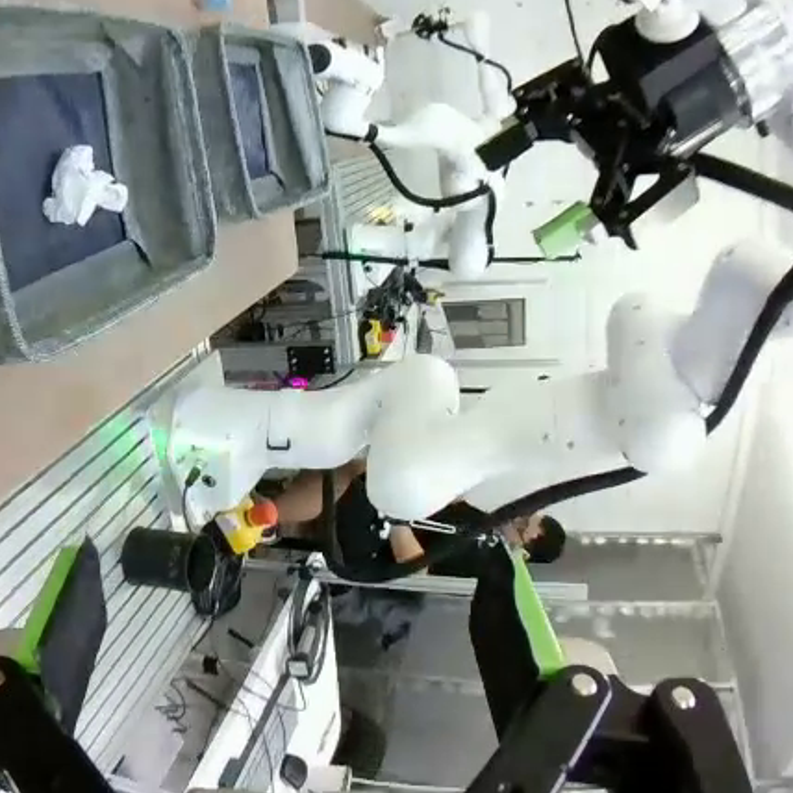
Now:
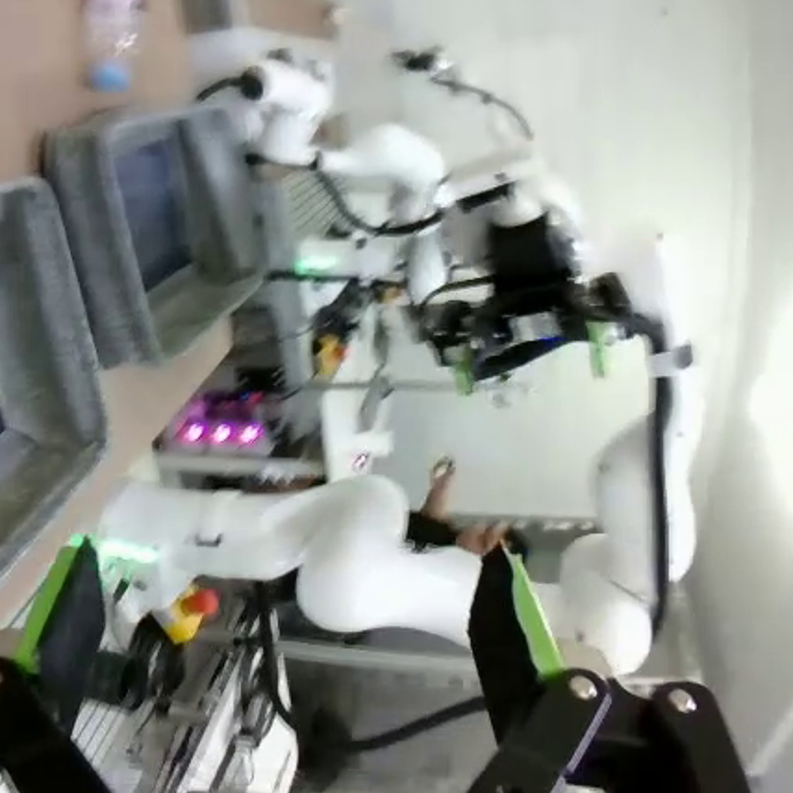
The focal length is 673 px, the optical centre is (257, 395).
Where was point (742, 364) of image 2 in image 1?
[773, 370]
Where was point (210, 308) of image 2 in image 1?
[290, 198]
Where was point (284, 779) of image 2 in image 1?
[329, 741]
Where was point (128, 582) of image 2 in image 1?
[200, 472]
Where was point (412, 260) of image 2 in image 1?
[455, 240]
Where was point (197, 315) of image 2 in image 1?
[280, 201]
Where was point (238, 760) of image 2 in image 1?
[289, 689]
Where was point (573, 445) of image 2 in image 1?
hidden
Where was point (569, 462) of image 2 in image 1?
hidden
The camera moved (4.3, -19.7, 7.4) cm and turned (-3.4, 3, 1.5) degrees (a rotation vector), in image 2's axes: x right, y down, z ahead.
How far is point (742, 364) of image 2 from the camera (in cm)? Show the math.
In image 1: (773, 370)
Lens distortion: too large to triangulate
Estimated depth ≈ 267.6 cm
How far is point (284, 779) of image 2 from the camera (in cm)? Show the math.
In image 1: (329, 741)
Lens distortion: too large to triangulate
Estimated depth ≈ 141.7 cm
